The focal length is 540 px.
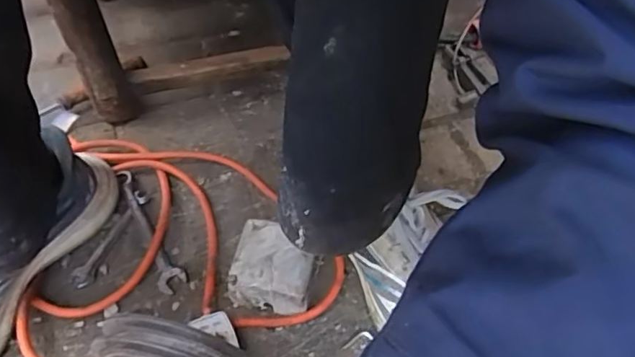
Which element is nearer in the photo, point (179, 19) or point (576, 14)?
point (576, 14)

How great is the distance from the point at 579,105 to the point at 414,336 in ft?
0.248

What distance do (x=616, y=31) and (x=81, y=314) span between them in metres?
0.495

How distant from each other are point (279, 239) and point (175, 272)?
10.7 cm

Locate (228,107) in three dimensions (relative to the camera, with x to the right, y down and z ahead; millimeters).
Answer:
(-110, -87, 674)

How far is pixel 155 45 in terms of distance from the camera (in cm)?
77.6

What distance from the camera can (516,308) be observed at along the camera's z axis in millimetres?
130

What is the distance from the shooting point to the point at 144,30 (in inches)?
30.99

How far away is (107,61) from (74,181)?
0.541 ft

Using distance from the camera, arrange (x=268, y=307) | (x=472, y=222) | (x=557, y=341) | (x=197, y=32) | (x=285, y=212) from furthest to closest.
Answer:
1. (x=197, y=32)
2. (x=268, y=307)
3. (x=285, y=212)
4. (x=472, y=222)
5. (x=557, y=341)

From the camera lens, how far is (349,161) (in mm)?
309

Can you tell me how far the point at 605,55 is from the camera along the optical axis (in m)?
0.131

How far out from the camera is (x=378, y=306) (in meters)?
0.465

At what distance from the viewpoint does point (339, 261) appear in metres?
0.510

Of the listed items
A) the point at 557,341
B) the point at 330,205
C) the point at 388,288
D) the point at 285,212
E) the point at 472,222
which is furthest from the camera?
the point at 388,288

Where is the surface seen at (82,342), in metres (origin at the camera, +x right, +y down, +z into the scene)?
(-0.208, 0.146, 0.496)

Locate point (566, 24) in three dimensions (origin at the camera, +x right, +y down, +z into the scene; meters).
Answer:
(0.066, -0.041, 0.137)

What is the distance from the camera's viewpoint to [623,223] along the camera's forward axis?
0.126 metres

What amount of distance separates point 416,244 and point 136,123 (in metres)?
0.388

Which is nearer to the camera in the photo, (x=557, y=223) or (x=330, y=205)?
(x=557, y=223)

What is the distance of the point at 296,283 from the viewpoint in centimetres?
47.6

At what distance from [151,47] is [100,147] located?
214 millimetres

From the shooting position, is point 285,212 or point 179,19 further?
point 179,19
